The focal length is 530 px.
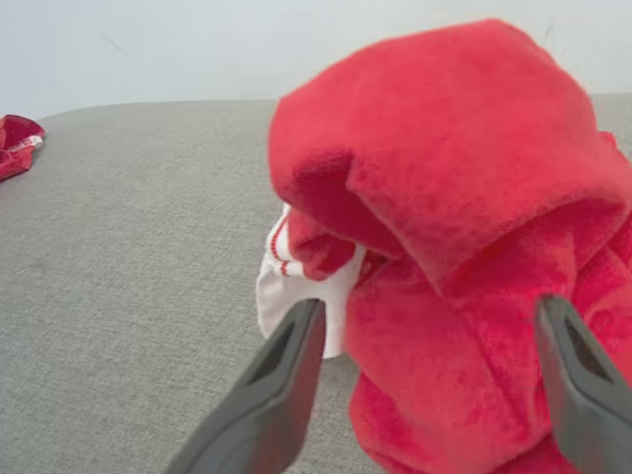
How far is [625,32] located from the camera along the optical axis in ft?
1.559

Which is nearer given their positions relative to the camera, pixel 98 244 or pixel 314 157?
pixel 314 157

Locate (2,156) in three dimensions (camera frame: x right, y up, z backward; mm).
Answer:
(-240, 61, -484)

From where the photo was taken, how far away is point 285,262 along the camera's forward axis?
0.530ft

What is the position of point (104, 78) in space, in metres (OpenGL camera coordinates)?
(-0.290, 0.223, -0.861)

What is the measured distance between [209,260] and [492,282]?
0.192 meters

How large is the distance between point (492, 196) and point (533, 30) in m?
0.506

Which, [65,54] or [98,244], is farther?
[65,54]

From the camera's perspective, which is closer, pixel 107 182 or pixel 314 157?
pixel 314 157

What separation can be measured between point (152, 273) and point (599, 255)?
0.741 feet

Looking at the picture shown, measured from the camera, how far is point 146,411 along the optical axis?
0.219m

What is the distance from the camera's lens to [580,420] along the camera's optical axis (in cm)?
7.3

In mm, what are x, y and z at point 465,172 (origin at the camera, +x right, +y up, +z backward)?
(28, 13, -96)

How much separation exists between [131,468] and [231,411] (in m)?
0.141

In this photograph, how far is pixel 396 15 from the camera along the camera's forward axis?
0.588 metres

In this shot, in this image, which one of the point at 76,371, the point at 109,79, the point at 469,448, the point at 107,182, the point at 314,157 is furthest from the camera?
the point at 109,79

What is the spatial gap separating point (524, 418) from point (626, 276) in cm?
4.7

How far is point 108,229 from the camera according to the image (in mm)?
341

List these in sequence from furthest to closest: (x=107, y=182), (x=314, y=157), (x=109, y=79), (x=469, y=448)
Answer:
1. (x=109, y=79)
2. (x=107, y=182)
3. (x=469, y=448)
4. (x=314, y=157)

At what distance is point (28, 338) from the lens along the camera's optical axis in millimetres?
280

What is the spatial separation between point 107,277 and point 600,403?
10.68 inches

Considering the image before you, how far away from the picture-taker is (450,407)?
121mm

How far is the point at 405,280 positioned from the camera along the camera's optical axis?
0.467 ft
